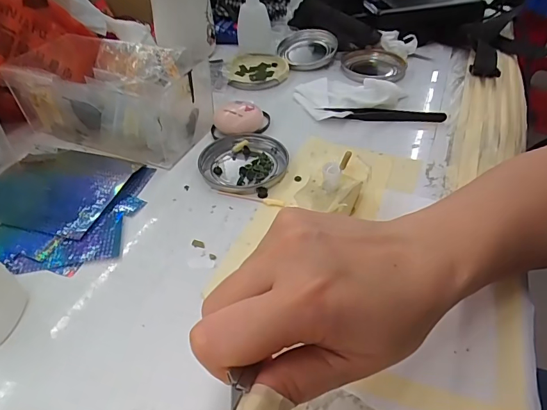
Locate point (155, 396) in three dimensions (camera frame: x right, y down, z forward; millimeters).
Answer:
(-65, 106, 224)

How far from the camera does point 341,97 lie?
0.441 m

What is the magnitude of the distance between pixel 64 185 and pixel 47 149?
66mm

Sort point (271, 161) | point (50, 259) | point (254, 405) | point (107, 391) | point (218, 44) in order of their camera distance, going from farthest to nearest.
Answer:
point (218, 44), point (271, 161), point (50, 259), point (107, 391), point (254, 405)

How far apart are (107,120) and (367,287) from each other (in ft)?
0.983

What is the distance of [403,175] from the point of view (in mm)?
357

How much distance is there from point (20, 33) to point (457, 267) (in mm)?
427

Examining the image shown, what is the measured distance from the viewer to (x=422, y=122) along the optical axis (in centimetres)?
41.7

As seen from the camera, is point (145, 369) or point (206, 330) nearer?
point (206, 330)

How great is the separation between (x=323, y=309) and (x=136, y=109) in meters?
0.260

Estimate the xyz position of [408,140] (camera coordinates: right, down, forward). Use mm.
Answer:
(139, -67, 421)

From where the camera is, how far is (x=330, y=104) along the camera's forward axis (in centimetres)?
44.3

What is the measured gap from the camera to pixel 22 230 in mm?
314

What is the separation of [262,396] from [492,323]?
176mm

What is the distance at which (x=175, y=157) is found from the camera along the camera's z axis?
384 mm

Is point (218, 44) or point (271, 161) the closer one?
point (271, 161)

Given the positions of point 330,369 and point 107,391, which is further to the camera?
point 107,391

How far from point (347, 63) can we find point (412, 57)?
85 mm

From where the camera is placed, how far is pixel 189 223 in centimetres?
32.0

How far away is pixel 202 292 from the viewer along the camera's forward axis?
0.271 metres

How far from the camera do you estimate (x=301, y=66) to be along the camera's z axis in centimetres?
50.8

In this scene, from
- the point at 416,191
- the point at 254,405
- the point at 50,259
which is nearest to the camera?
the point at 254,405

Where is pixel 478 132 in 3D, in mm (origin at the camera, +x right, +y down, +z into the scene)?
(194, -68, 387)
